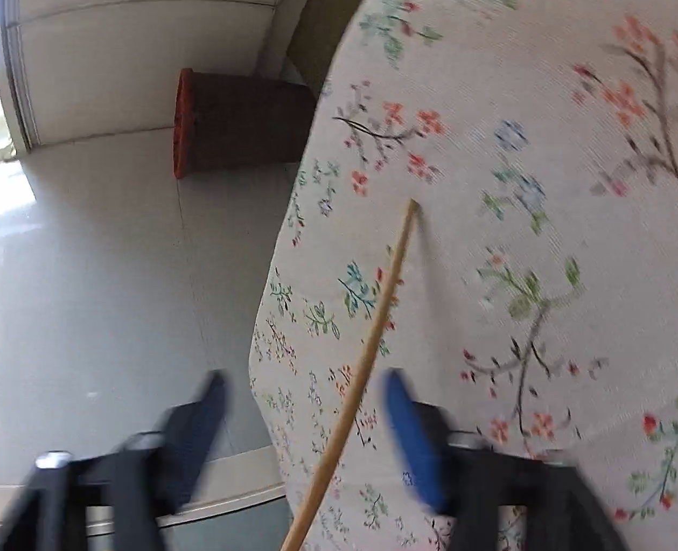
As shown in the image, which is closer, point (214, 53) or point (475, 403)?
point (475, 403)

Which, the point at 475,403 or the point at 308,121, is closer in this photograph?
the point at 475,403

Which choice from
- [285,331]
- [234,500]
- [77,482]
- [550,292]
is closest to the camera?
[77,482]

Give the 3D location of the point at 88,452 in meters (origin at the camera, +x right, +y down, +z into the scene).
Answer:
(-0.422, 0.300, 0.385)

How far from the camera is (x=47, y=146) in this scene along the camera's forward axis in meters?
0.60

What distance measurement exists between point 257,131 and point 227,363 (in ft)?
1.56

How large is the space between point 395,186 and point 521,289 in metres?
0.06

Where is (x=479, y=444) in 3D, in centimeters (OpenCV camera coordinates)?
(4.0, 4.5, 7.7)

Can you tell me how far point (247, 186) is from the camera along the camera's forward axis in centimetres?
80.6

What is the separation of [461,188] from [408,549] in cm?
20.2

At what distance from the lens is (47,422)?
369 millimetres

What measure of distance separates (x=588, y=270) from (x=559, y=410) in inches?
1.72

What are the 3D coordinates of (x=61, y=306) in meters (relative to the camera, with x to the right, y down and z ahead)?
(-0.536, 0.052, 0.478)

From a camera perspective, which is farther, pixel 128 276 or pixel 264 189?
pixel 264 189

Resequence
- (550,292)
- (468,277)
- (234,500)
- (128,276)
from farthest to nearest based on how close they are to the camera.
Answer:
(128,276), (234,500), (468,277), (550,292)

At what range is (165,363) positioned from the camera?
1.737 ft

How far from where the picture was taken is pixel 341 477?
214mm

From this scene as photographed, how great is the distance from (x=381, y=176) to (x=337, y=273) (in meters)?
0.06

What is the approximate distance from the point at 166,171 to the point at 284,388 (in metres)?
0.69

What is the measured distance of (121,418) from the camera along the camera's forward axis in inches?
17.52

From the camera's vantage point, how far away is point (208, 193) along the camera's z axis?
74.6 cm

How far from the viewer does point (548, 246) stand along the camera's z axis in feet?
0.27

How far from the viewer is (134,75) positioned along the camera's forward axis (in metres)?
0.59
